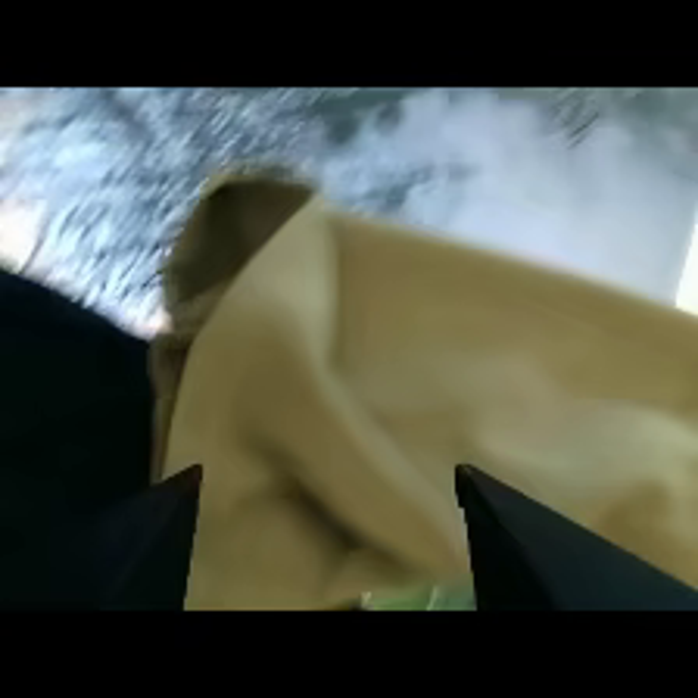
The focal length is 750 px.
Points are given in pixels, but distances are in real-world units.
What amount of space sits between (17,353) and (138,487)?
0.065 meters

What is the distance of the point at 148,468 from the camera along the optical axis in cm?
27.9

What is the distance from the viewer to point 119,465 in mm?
276

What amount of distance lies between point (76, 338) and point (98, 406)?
26mm

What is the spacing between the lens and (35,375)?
266 millimetres

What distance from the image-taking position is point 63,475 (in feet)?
0.882

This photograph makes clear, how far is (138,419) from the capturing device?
27.9cm

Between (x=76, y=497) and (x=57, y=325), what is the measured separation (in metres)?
0.062

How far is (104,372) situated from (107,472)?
37 mm

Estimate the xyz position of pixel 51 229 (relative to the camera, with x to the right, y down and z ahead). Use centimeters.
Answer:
(-10.3, -5.0, 28.0)

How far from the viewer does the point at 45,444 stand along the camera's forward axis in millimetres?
267

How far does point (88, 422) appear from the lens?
10.72 inches

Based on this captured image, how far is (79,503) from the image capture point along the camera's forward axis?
0.887ft

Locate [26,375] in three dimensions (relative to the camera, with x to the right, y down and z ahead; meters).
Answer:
(-0.106, 0.005, 0.265)

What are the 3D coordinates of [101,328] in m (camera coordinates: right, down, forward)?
(-0.083, -0.012, 0.275)

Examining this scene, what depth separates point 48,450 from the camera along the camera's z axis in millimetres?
267
